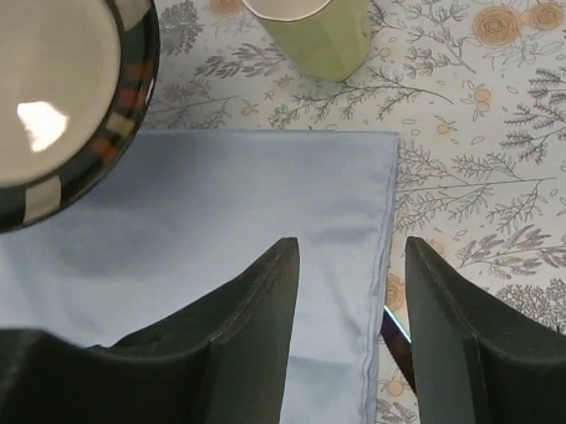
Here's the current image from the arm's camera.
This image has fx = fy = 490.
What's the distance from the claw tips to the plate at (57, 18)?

30.2 cm

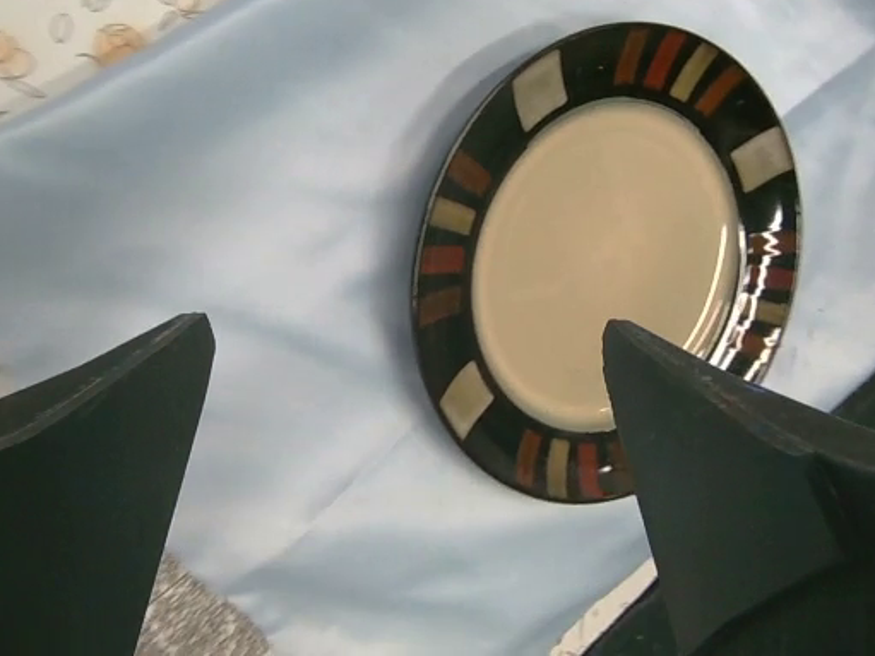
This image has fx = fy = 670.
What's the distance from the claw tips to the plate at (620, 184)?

20.1 cm

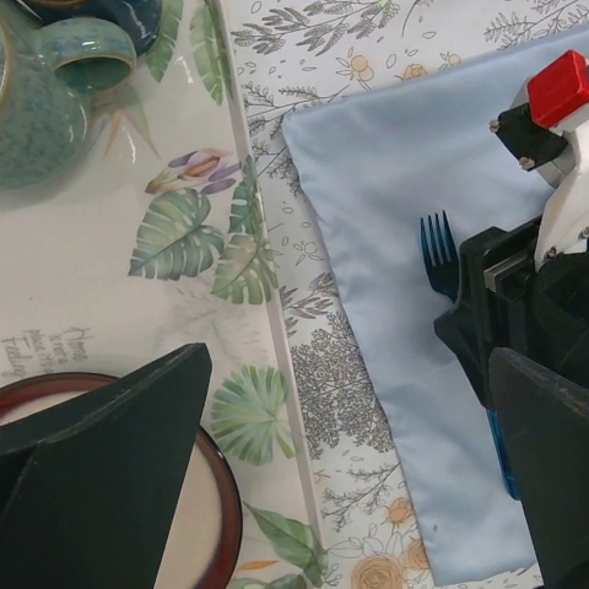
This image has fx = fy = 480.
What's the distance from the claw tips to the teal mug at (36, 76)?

21.4 cm

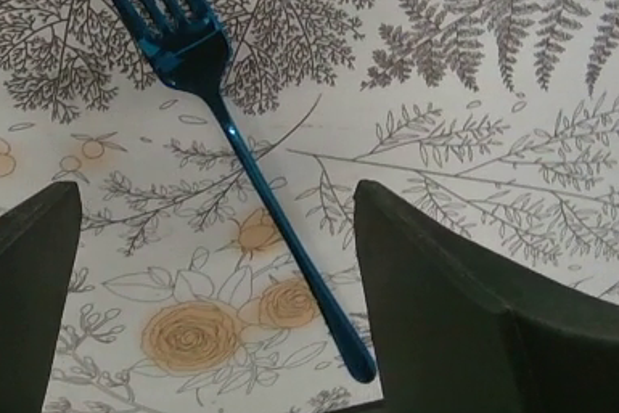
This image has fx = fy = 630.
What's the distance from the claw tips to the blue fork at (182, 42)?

5.3 cm

